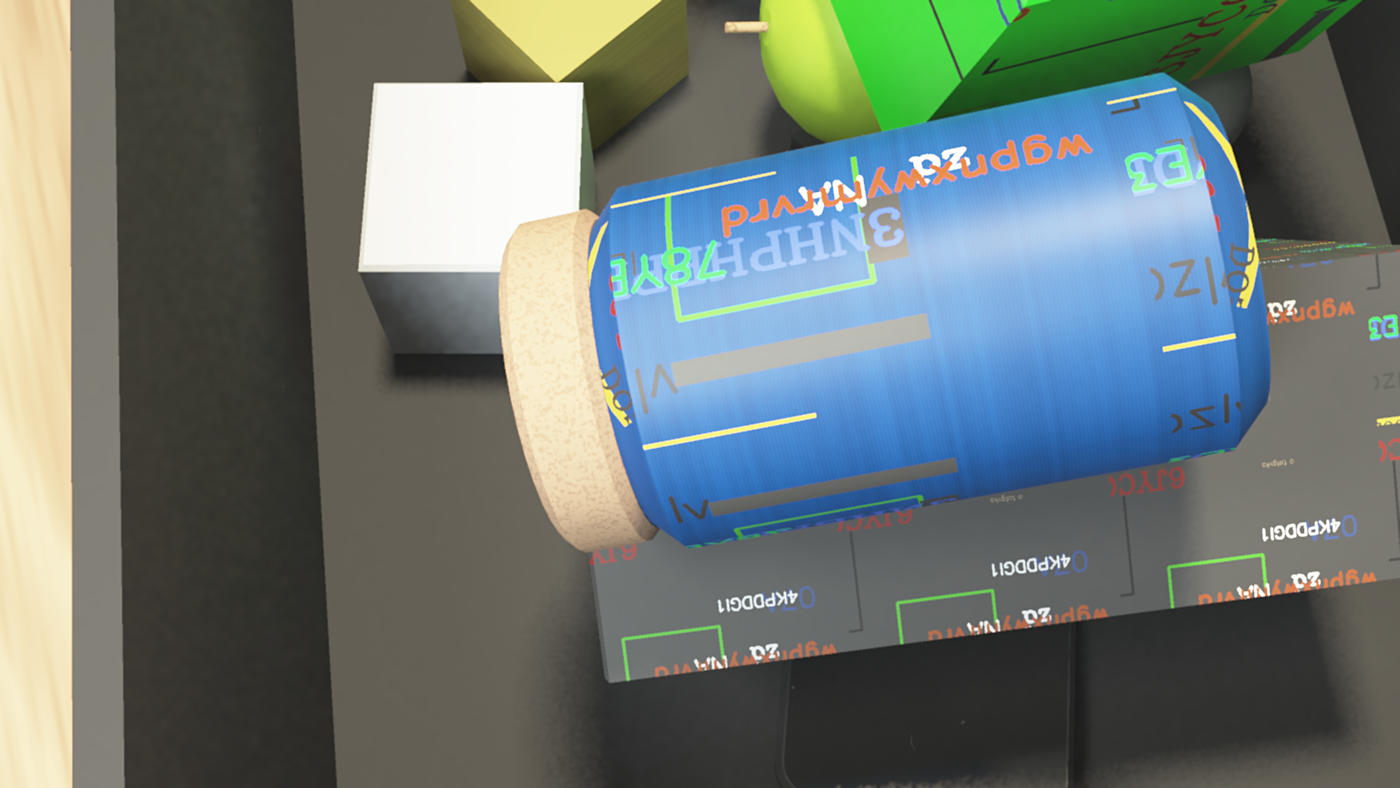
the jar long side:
12 cm
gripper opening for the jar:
6 cm
